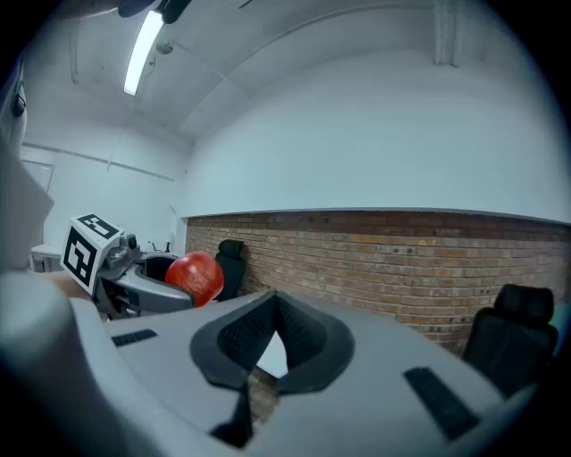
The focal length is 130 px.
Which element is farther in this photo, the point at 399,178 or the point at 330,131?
the point at 330,131

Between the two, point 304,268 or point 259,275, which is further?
point 259,275

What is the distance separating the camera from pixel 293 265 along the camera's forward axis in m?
0.98

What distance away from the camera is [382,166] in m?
0.60

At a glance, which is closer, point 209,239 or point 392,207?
point 392,207

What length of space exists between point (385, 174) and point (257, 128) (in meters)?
1.21

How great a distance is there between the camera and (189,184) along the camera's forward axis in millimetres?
1917

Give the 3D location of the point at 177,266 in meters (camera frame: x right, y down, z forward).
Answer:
(-0.129, 0.047, 0.134)

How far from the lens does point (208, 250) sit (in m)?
1.63

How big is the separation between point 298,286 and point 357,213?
2.135ft

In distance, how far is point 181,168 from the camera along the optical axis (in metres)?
2.04

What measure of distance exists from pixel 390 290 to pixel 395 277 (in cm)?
8.5

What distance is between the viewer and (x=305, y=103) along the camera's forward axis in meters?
0.89

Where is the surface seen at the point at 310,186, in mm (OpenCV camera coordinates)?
(161, -261, 822)

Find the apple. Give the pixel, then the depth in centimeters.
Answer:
(194, 277), 13.8 centimeters

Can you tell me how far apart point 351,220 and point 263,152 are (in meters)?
0.89

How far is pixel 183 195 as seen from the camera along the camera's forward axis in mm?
2038

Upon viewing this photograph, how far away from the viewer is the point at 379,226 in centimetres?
70.9
